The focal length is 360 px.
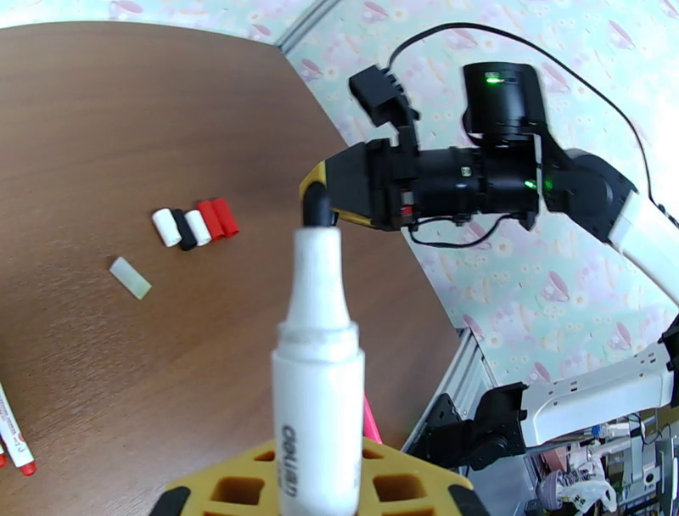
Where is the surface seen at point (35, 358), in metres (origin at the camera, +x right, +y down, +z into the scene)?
(-0.199, 0.062, 0.177)

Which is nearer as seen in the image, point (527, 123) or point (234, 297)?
point (527, 123)

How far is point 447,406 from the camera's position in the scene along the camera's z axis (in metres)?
0.48

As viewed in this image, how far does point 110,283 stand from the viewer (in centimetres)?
24.5

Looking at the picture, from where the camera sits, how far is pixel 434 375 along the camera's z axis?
0.50 meters

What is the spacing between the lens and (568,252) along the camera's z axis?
0.53 m

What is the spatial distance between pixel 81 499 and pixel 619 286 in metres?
0.79

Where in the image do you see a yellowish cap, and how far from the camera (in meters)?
(130, 277), 0.254 meters

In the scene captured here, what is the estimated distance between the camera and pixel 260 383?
0.30 metres

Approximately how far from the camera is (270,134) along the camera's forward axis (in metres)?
0.48

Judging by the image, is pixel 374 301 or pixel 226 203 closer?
pixel 226 203

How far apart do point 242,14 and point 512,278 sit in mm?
729

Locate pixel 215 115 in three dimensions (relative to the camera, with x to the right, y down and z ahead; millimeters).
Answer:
(-139, -197, 416)

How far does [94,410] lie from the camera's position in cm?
19.5

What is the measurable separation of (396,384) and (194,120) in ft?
1.35

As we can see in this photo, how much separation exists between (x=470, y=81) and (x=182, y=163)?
0.29m

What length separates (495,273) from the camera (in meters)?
0.62

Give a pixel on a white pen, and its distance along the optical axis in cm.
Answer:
(314, 374), 4.8 cm

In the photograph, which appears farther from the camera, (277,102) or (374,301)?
(277,102)
